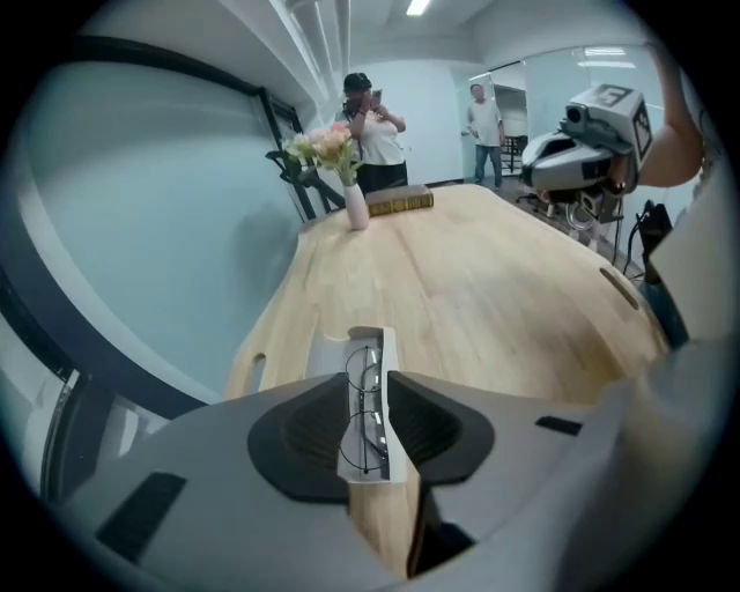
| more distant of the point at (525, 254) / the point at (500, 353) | the point at (525, 254) |
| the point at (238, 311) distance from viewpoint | 60.8 cm |
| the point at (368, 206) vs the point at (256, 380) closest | the point at (256, 380) |
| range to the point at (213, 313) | 48.5 cm |
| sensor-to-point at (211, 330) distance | 46.0 cm |
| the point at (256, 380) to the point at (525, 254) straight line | 51.8 cm |
